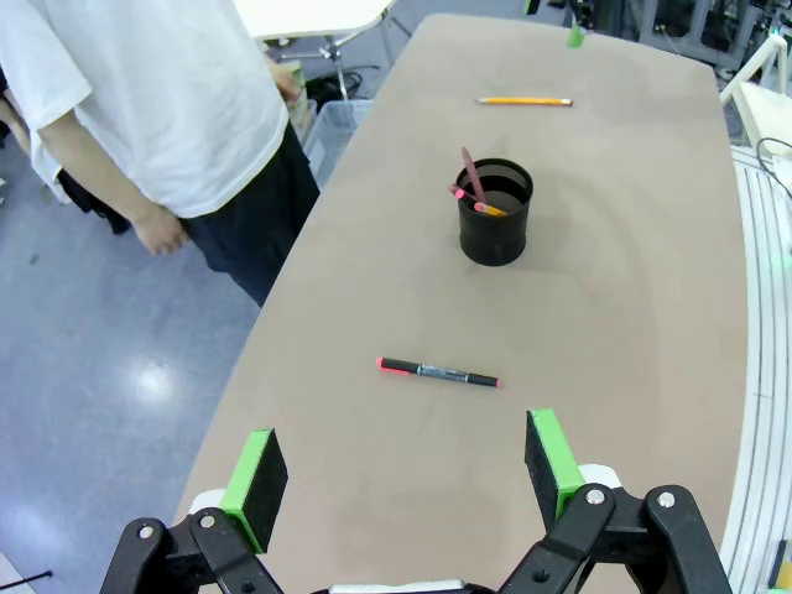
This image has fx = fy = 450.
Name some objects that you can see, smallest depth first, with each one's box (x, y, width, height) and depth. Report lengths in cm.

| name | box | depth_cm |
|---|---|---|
| black pen holder | [457, 158, 76, 108] | 48.6 |
| black marker pen | [377, 358, 124, 29] | 48.9 |
| clear plastic bin | [304, 100, 67, 89] | 196.1 |

